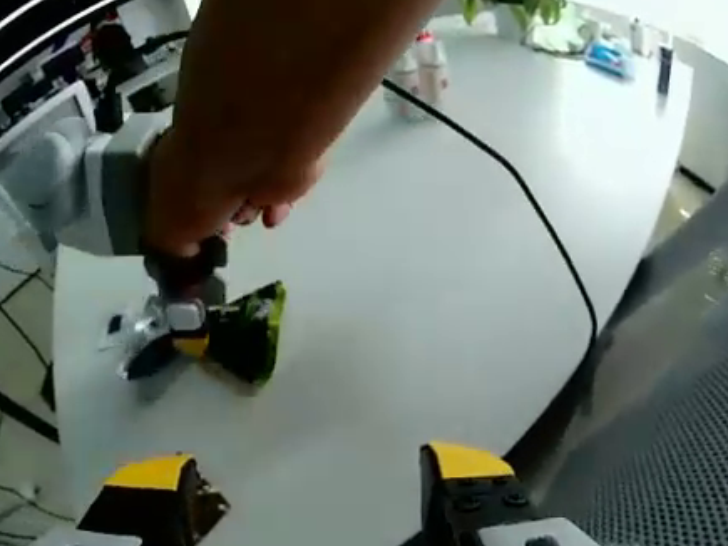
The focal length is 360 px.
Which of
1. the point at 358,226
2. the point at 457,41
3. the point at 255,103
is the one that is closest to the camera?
the point at 255,103

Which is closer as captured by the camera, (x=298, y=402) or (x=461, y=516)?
(x=461, y=516)

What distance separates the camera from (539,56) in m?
0.746

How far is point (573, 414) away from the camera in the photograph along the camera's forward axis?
191 millimetres

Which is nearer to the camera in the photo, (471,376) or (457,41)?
(471,376)

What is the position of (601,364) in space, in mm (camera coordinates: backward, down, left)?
(-209, 61, -175)

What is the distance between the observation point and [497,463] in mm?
91

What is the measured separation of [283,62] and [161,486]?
129 millimetres

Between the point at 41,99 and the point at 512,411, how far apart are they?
556.7 cm

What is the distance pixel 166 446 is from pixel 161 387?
2.11 inches

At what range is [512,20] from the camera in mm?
819

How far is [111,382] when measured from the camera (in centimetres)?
25.0

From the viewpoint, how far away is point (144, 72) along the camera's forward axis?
95.61 inches

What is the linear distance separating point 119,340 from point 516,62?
93.4cm

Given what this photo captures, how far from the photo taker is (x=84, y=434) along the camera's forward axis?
213mm

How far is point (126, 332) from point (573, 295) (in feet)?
1.321

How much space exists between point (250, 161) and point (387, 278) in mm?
183

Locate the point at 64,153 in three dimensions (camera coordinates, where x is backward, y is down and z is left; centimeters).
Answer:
(-11.8, -6.1, 14.0)

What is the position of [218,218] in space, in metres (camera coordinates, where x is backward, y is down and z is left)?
(-0.148, -0.025, 0.064)

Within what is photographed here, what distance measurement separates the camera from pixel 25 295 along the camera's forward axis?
1.647 metres

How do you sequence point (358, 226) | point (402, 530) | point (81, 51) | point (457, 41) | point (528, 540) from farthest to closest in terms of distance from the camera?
point (81, 51) → point (457, 41) → point (358, 226) → point (402, 530) → point (528, 540)

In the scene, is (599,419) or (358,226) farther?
(358,226)

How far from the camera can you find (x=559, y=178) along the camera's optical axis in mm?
356
